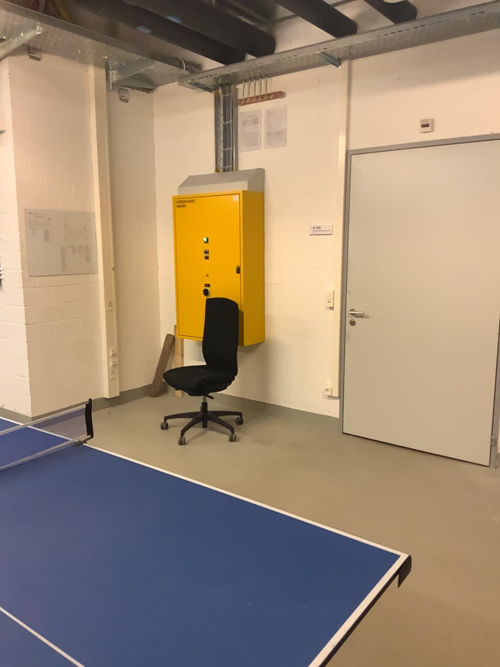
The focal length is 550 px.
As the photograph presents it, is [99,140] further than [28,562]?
Yes

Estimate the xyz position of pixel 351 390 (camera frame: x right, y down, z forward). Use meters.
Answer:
(0.82, 0.52, 4.44)

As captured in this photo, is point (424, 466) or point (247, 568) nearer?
point (247, 568)

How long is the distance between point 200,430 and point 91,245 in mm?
1906

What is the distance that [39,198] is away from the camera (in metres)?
4.48

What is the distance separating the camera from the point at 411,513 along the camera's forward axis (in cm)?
318

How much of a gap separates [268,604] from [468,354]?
303 centimetres

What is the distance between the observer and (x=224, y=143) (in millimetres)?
4898

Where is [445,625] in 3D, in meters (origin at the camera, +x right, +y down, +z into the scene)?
(0.80, 1.22, 2.26)

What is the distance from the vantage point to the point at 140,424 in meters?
4.69

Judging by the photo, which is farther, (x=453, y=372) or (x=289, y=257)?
(x=289, y=257)

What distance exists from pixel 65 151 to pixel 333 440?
10.7 ft

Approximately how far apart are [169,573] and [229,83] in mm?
4348

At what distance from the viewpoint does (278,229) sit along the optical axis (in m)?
4.70

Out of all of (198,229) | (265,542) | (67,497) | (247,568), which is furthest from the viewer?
(198,229)

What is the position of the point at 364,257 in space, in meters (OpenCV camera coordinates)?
(0.89, -0.52, 4.25)

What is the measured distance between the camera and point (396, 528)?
3.00 m

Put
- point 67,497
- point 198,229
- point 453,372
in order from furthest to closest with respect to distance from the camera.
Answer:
1. point 198,229
2. point 453,372
3. point 67,497

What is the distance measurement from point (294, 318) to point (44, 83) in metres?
2.79

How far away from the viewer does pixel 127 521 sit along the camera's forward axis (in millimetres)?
1599

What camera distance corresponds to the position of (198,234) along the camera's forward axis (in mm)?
4855

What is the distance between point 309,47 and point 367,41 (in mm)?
606

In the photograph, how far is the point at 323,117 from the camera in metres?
4.30
